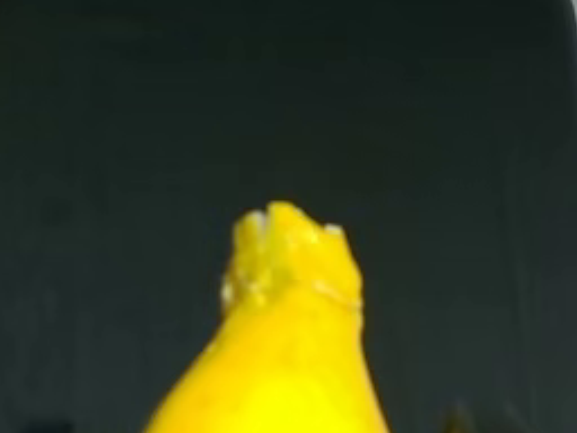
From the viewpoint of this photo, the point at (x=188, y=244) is 515 mm away.
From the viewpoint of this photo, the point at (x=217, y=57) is 558 mm away.
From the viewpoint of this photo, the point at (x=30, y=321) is 442 mm away.
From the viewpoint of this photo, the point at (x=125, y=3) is 518 mm away.
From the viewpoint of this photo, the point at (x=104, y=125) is 492 mm away.
